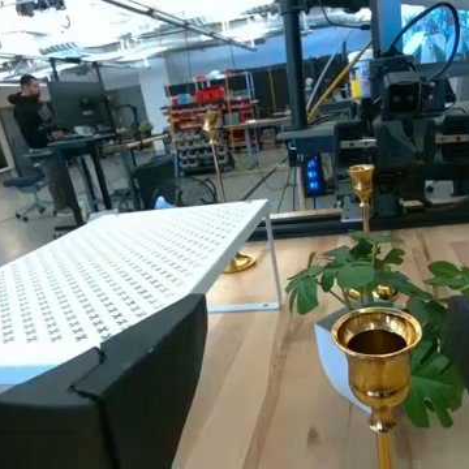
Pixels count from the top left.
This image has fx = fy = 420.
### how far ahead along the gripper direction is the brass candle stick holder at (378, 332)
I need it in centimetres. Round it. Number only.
5

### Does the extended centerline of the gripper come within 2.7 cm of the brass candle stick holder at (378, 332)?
no

